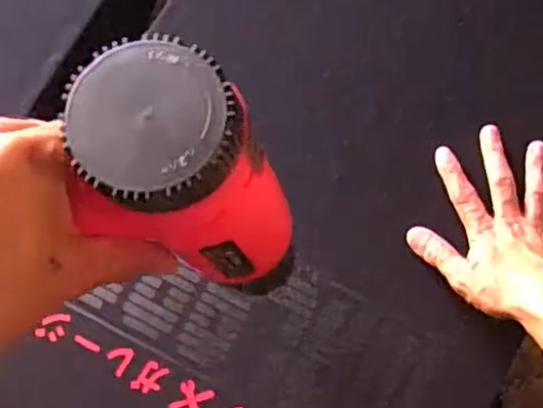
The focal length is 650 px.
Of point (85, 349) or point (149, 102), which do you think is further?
point (85, 349)

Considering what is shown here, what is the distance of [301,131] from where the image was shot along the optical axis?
0.603m

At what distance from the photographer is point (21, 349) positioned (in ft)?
1.806

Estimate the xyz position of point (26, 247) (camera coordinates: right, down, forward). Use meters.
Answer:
(-0.097, 0.020, 0.287)

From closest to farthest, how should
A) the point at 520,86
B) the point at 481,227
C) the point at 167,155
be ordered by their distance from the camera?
1. the point at 167,155
2. the point at 481,227
3. the point at 520,86

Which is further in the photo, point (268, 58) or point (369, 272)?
point (268, 58)

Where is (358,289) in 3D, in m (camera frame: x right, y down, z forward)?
(0.072, 0.071, 0.531)

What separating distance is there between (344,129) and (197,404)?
0.269 m

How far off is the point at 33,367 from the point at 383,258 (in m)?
0.296

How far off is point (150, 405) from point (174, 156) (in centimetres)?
31.6

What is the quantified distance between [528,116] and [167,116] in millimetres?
402

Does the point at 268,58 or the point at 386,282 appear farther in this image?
the point at 268,58

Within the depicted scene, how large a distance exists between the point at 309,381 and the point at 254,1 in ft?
1.124

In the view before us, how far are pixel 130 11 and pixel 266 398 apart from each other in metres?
0.358

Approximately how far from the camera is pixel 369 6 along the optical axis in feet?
2.014

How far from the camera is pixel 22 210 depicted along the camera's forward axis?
284 mm

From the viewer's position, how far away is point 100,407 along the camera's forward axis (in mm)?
532

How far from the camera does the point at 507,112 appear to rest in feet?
1.885

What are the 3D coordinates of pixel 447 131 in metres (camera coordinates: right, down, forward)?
(0.156, -0.063, 0.573)

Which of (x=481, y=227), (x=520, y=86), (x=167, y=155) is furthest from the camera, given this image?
(x=520, y=86)

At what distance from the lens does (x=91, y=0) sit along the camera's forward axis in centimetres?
64.6

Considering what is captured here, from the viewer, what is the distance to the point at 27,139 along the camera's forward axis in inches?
11.34

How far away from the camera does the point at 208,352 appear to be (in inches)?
20.82
